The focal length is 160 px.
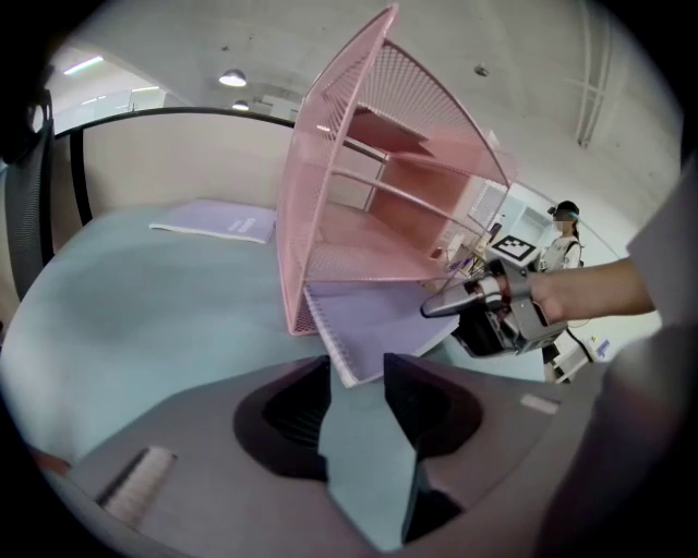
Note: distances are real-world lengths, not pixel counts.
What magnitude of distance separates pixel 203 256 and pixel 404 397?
298 mm

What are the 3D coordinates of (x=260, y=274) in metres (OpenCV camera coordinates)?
(-0.132, -0.003, 0.220)

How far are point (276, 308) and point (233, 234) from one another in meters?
0.190

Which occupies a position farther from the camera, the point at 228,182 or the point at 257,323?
the point at 228,182

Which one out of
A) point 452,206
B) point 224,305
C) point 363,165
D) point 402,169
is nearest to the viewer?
point 224,305

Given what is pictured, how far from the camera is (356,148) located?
1.501ft

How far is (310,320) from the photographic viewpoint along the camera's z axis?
0.605ft

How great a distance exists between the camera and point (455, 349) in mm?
234

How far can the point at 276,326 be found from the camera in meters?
0.168

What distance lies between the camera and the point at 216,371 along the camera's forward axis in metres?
0.108

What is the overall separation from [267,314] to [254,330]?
2.6 centimetres

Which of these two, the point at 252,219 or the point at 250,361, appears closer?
the point at 250,361

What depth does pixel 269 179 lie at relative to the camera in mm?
401

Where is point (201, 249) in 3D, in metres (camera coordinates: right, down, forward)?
(-0.242, -0.043, 0.208)

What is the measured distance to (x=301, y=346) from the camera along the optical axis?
0.161 meters

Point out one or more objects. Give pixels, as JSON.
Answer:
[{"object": "pink mesh desk organizer", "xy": [360, 197]}, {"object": "lilac spiral notebook", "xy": [376, 322]}]

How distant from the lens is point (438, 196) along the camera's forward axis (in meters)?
0.254

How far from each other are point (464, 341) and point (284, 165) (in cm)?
57.5
